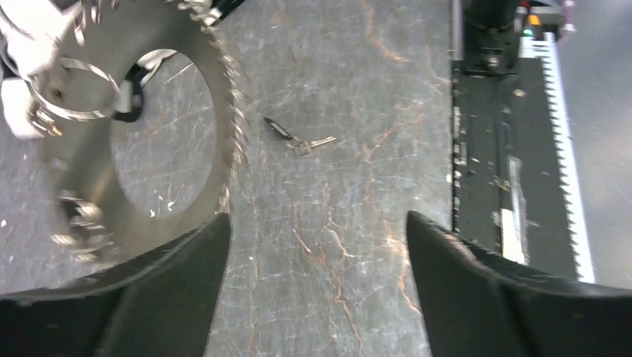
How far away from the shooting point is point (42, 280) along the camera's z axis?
37.2 cm

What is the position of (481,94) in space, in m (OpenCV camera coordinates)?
(0.204, -0.108, 0.407)

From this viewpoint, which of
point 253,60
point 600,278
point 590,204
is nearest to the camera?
point 600,278

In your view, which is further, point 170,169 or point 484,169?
point 170,169

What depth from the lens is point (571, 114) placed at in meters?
0.382

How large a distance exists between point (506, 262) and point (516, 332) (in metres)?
0.028

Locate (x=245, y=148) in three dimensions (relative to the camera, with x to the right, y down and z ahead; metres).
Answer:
(-0.097, -0.040, 0.416)

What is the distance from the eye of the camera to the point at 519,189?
1.149 ft

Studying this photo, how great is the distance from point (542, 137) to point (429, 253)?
0.345 m

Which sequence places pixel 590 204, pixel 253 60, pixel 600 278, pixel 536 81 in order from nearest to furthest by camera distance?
1. pixel 600 278
2. pixel 590 204
3. pixel 536 81
4. pixel 253 60

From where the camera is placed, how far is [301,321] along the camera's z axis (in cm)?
32.3

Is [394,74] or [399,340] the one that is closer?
[399,340]

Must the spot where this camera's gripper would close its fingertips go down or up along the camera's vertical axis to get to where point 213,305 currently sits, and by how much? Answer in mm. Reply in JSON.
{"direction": "down", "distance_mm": 31}

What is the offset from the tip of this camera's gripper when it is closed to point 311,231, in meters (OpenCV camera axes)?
(-0.009, 0.040, 0.211)

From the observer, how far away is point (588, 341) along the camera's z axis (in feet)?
0.171

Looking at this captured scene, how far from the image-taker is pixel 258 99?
0.447 metres

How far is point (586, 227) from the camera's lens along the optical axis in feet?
1.070

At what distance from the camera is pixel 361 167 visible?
0.386m

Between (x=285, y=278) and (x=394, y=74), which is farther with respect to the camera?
(x=394, y=74)

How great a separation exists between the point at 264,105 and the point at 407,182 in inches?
8.54

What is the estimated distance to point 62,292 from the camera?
0.216ft

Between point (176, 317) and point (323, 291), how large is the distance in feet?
0.838

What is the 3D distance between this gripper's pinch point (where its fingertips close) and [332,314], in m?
0.209

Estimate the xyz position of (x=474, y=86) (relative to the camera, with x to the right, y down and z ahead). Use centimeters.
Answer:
(19.8, -12.0, 41.5)

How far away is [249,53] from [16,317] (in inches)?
19.36

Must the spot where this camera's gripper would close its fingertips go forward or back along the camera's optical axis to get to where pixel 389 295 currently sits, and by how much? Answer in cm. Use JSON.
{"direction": "forward", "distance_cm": 17.5}

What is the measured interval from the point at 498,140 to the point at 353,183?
0.587ft
